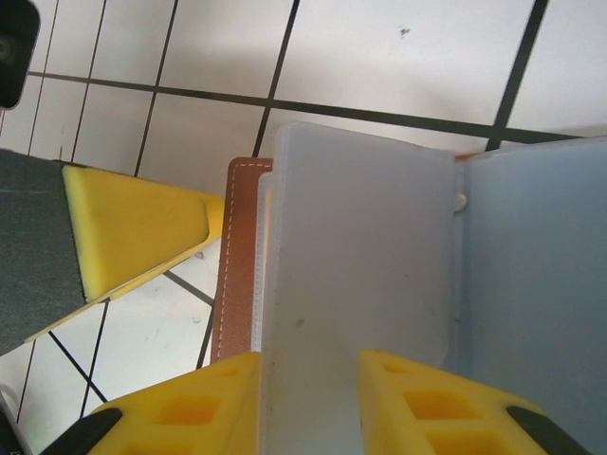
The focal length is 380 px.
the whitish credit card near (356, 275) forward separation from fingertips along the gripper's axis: 0.01 m
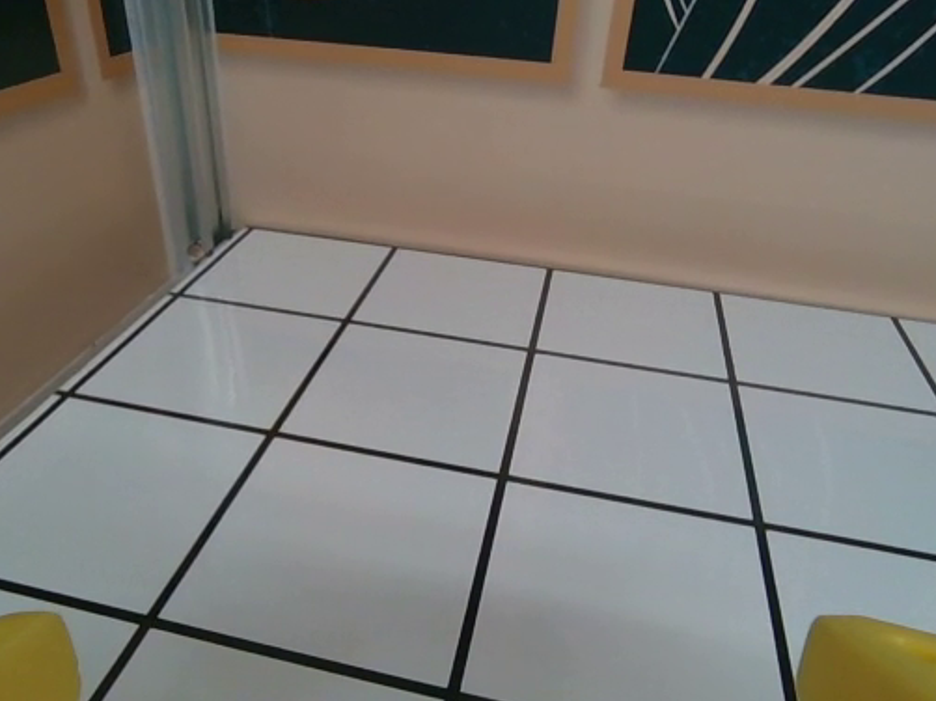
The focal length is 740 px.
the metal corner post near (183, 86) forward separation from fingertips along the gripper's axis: 0.42 m
